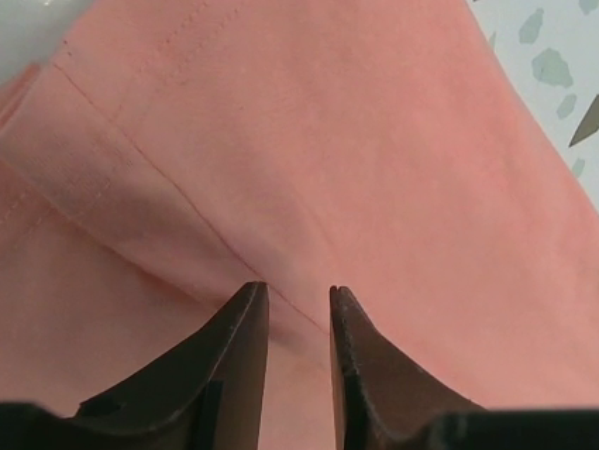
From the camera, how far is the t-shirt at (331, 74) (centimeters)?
Roughly 15.8 cm from the viewpoint.
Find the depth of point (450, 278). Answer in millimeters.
That's 202 mm.
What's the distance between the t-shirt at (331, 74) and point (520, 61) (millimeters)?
79 mm or so.
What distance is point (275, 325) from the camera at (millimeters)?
Its depth is about 171 mm.
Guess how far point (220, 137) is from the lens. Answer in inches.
5.9 in, roughly.
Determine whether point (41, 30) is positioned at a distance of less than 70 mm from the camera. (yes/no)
no
